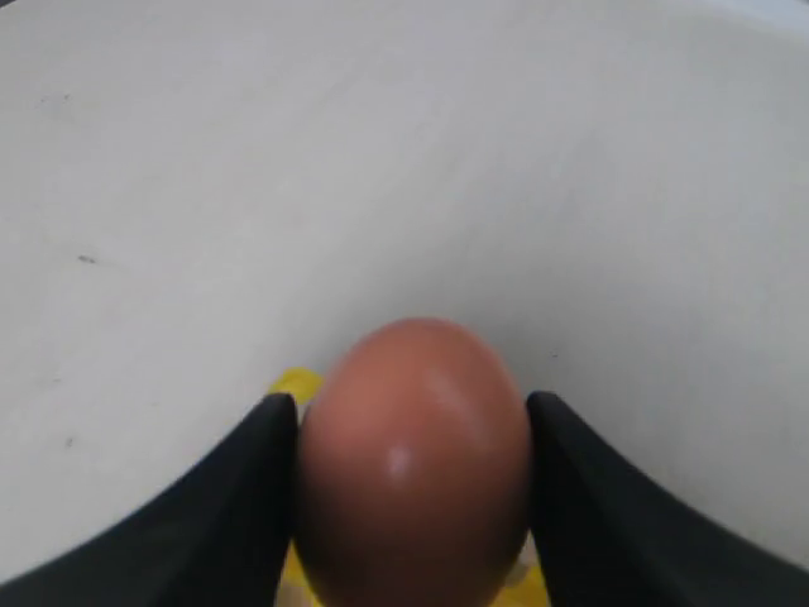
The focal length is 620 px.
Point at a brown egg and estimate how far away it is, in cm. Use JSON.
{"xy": [413, 448], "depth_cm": 9.4}
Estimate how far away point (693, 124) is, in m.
0.39
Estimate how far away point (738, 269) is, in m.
0.31
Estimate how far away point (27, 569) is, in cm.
18.5
